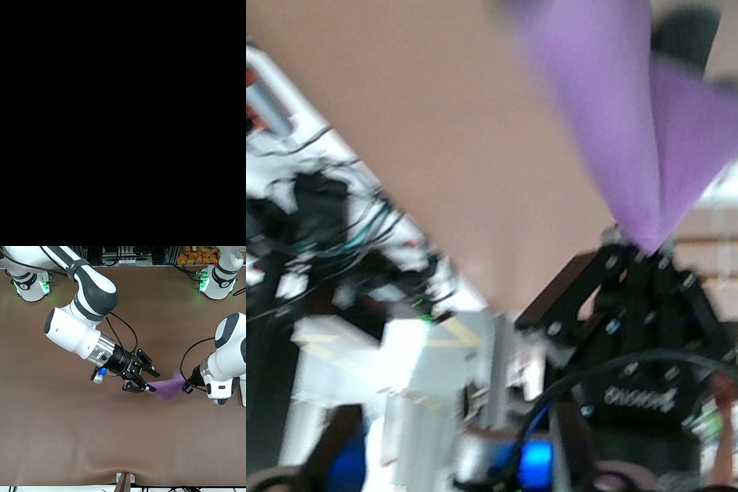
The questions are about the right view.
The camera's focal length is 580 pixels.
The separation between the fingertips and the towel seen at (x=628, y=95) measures 0.184 m.
